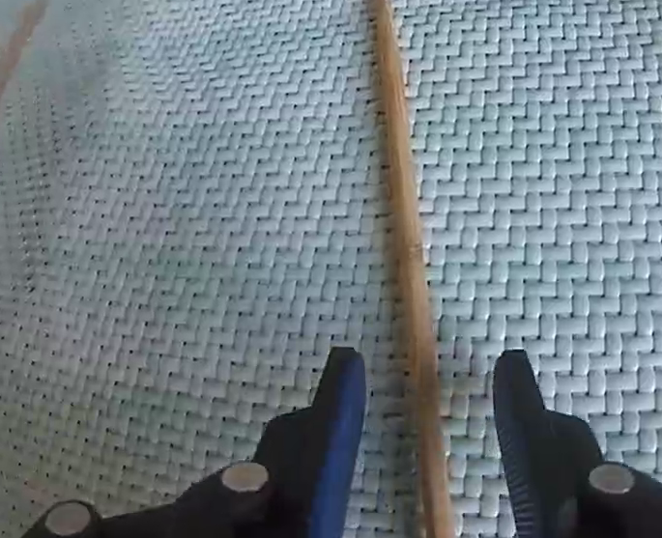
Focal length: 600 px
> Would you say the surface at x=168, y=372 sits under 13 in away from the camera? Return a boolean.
true
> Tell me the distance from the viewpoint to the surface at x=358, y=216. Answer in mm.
The camera sees the surface at x=358, y=216 at a depth of 162 mm.
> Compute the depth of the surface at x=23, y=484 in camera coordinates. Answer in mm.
Relative to the camera, the surface at x=23, y=484 sits at a depth of 168 mm.
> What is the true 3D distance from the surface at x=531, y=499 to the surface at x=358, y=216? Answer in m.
The surface at x=531, y=499 and the surface at x=358, y=216 sit about 0.100 m from each other.
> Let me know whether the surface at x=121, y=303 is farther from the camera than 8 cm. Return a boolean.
true
